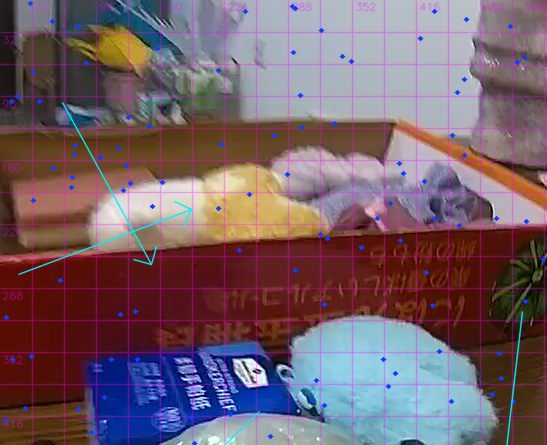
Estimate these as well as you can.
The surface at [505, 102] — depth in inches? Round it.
28
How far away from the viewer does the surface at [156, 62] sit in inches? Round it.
93
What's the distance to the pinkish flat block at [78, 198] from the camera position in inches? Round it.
15
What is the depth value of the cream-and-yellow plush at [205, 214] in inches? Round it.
13
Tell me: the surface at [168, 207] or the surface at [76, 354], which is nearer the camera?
surface at [76, 354]
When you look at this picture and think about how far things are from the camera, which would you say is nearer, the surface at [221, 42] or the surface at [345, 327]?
surface at [345, 327]
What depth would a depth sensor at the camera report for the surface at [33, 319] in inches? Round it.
9
